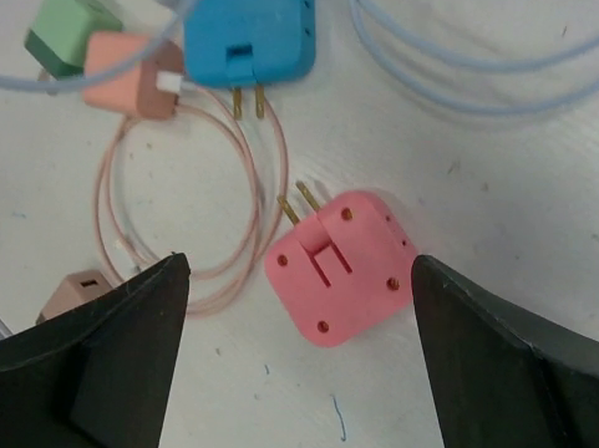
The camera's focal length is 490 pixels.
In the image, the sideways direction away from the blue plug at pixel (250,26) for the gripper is right.
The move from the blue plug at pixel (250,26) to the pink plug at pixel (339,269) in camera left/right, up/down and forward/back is 40 mm to the right, 111 mm down and 7 mm back.
